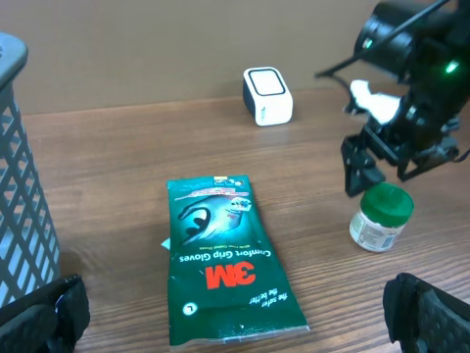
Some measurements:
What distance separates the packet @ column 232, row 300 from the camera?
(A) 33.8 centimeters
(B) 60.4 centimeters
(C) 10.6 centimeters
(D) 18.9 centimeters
A

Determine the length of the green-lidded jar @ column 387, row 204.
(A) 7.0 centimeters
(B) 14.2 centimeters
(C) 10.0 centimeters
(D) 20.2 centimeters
C

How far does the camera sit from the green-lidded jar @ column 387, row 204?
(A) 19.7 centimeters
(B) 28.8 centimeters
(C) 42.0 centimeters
C

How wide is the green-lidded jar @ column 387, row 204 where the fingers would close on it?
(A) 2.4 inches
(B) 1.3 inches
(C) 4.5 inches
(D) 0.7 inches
A

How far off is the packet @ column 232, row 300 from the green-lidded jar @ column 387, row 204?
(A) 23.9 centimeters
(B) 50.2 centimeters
A

